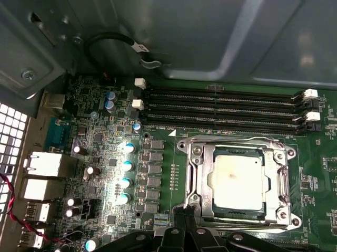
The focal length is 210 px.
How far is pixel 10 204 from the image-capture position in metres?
0.113

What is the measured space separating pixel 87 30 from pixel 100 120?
0.076 meters

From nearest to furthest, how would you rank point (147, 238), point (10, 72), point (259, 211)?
point (147, 238) < point (10, 72) < point (259, 211)

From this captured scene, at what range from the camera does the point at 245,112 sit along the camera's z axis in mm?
188

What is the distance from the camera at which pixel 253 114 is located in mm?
187

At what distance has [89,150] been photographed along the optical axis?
0.184 meters

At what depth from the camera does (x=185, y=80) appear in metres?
0.200

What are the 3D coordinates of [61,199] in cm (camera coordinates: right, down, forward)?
(-8.8, 5.9, 17.2)

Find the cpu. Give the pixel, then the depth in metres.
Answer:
[238,182], 0.167 metres

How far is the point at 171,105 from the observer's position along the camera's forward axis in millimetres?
192

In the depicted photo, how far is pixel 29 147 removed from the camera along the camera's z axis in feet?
0.509

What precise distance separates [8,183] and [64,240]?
6.9cm

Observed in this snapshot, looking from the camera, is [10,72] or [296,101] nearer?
[10,72]

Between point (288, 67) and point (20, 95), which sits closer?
point (20, 95)

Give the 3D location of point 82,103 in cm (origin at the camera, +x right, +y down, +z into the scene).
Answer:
(-8.0, -2.4, 19.5)

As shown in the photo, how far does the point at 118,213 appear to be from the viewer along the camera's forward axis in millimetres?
170

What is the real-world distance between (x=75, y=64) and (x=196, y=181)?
0.135 metres

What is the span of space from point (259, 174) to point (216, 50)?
0.105 m
